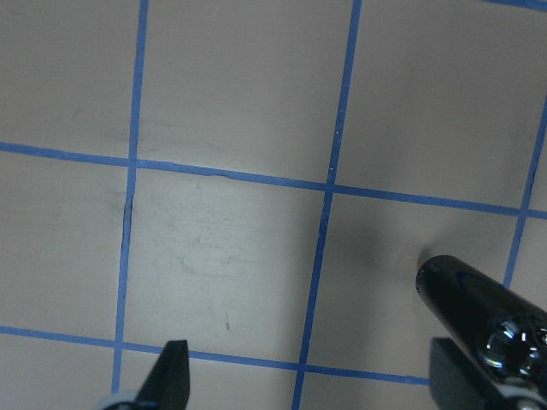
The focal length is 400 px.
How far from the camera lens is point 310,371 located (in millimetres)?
519

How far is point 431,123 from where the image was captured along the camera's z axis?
0.47 m

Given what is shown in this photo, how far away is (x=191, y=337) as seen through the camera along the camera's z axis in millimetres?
512

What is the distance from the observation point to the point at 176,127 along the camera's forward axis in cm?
47.0

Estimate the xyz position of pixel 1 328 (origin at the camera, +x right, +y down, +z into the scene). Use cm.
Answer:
(-35.8, 16.1, 51.0)

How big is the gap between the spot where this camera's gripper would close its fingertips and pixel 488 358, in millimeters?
230

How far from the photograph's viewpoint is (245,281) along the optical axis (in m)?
0.50

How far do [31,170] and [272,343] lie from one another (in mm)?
369

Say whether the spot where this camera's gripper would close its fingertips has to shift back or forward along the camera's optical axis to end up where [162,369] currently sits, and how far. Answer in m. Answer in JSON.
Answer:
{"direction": "back", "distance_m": 0.037}

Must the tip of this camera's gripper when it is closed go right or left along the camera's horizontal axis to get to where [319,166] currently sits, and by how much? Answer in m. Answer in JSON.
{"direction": "right", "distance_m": 0.039}

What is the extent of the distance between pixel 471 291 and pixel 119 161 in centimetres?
40.9

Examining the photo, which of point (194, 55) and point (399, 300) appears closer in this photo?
point (194, 55)

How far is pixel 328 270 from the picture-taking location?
1.633ft

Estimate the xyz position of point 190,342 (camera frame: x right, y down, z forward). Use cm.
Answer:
(-11.3, 18.0, 51.3)

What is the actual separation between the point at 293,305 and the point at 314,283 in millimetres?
39

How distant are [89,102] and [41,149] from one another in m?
0.08

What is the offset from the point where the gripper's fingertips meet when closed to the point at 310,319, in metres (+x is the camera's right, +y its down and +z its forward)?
(0.031, 0.089, 0.347)

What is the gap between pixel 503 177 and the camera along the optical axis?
18.85 inches

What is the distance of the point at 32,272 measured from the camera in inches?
19.62

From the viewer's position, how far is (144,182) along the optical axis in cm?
48.1

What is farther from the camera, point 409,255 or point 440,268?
point 409,255

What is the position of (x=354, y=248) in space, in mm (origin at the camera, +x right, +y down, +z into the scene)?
(96, 55, 493)

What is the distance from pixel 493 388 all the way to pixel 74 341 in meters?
0.53

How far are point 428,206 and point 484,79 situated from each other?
16.1 centimetres
